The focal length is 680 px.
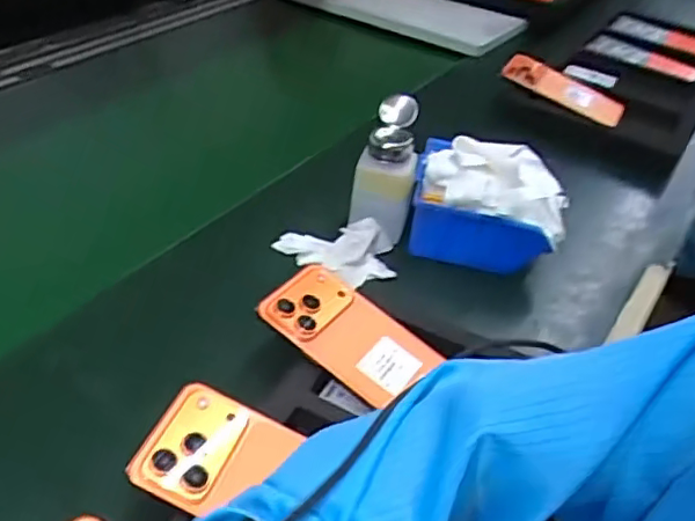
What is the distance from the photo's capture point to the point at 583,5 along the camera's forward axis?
107.8 cm

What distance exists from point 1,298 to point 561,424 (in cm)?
94.1

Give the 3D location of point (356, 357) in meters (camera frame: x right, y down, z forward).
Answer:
(0.006, 0.069, 0.486)

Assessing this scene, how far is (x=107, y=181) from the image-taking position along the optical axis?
1.766 metres

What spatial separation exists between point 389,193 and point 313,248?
0.281 ft

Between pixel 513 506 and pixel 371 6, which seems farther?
pixel 371 6

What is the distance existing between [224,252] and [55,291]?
0.567 metres

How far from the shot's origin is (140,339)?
0.521 metres

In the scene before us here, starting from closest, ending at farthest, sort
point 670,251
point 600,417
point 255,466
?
point 600,417
point 255,466
point 670,251

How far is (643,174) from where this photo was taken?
77.9cm

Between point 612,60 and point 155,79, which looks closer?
point 612,60

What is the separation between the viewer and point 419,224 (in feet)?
1.994

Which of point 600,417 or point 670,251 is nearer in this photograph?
point 600,417

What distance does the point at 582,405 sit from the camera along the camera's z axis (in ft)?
0.958

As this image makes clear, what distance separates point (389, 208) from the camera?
631mm

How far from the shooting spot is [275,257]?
0.621 meters

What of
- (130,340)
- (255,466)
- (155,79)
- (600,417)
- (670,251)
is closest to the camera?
(600,417)

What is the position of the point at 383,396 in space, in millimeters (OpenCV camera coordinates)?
(25, 95, 473)

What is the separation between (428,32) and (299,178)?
396mm

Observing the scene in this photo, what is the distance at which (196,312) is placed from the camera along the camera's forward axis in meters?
0.565

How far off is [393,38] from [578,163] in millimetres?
431

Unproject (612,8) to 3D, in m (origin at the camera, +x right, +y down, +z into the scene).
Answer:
(0.448, -0.426, 1.150)

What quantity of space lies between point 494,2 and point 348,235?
22.70 inches
